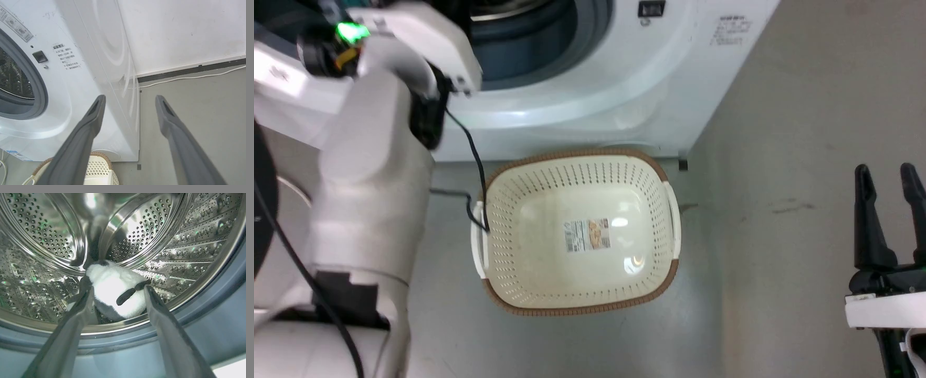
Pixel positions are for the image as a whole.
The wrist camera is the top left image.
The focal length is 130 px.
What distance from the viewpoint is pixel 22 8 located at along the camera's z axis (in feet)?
0.572

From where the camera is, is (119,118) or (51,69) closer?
(51,69)

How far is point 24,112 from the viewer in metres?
0.396

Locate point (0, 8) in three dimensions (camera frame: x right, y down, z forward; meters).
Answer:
(-0.201, -0.136, 0.195)

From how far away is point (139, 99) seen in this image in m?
0.767

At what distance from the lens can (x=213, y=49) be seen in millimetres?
679

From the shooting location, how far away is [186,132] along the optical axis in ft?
0.238

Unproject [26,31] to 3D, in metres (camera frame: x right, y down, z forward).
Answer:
(-0.170, -0.106, 0.217)

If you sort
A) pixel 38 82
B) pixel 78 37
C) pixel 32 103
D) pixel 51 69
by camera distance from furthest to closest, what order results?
pixel 32 103, pixel 38 82, pixel 51 69, pixel 78 37

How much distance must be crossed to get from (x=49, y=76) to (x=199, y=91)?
0.706m

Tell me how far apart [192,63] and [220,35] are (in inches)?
7.72

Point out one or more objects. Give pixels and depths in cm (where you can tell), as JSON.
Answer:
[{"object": "white cable", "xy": [194, 77]}, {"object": "white wall", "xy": [181, 30], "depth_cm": 64.3}]

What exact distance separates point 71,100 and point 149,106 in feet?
1.629

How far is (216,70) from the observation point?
73.3 cm

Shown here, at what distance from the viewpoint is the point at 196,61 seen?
73.4 cm

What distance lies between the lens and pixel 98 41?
0.281m

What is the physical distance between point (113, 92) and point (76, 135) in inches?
9.90

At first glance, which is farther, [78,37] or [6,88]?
[6,88]
